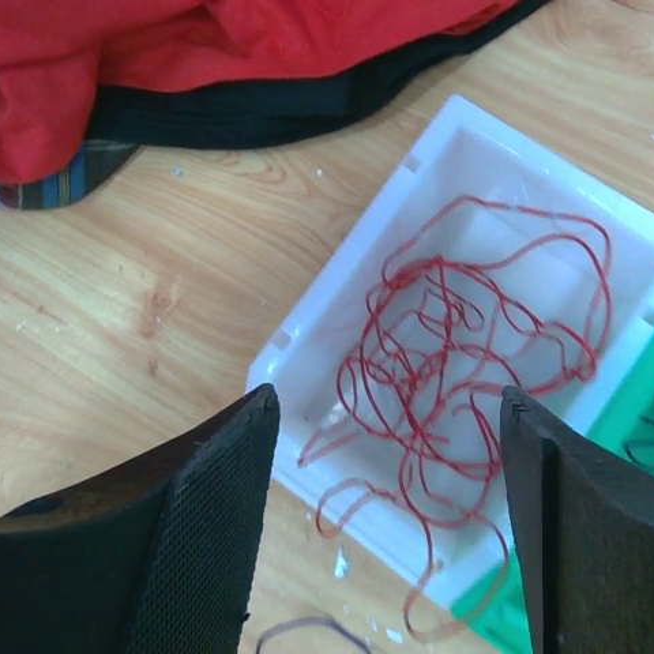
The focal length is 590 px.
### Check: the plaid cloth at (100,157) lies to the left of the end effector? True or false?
True

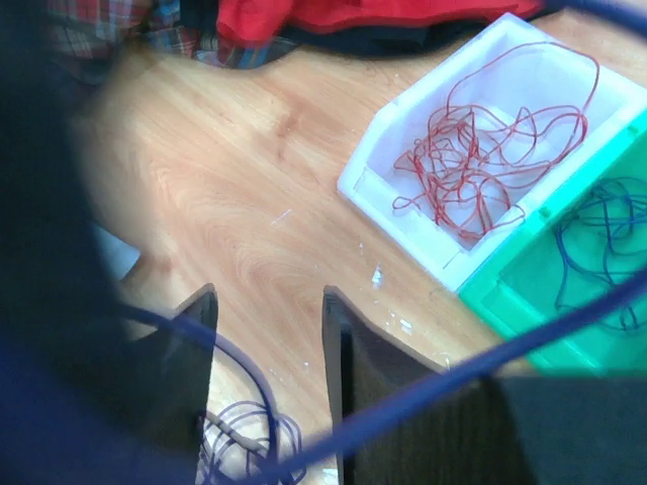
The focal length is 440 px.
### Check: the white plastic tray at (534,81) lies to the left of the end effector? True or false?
False

